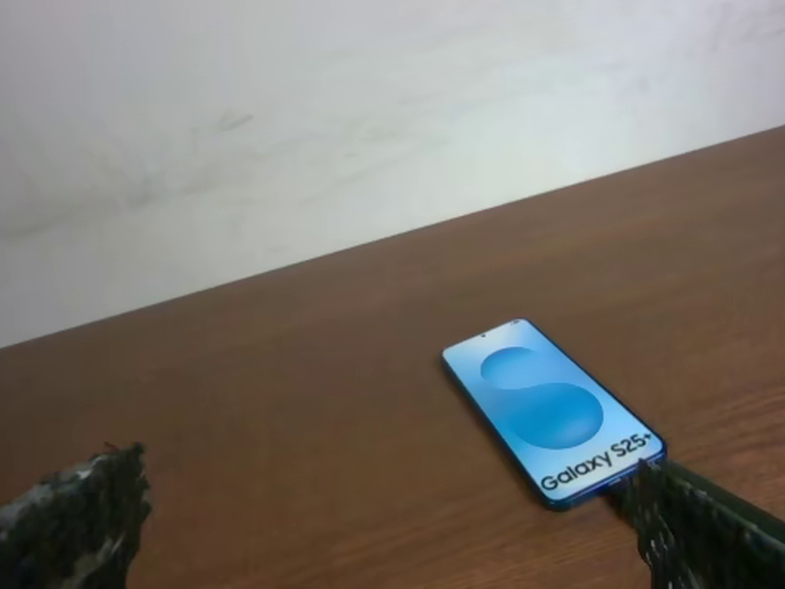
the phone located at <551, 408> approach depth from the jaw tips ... 19.5 cm
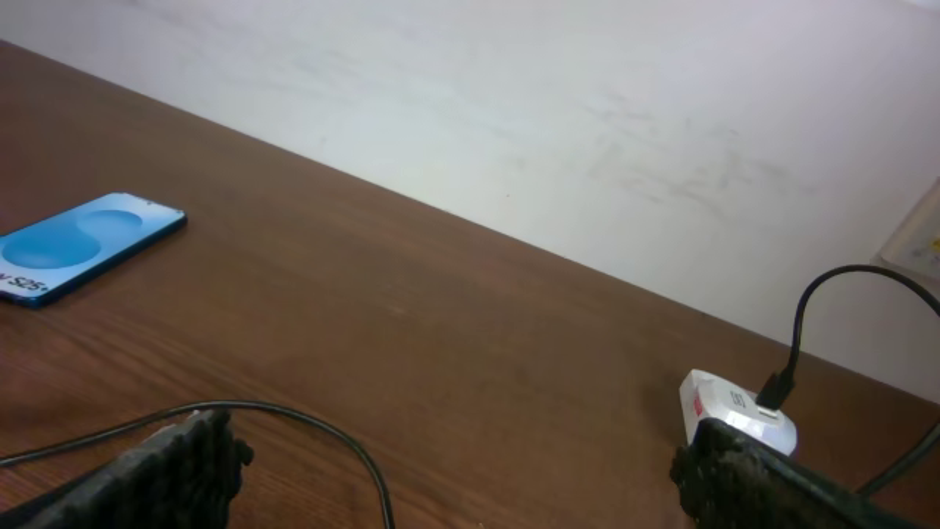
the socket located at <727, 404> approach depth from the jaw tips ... 19.9 cm
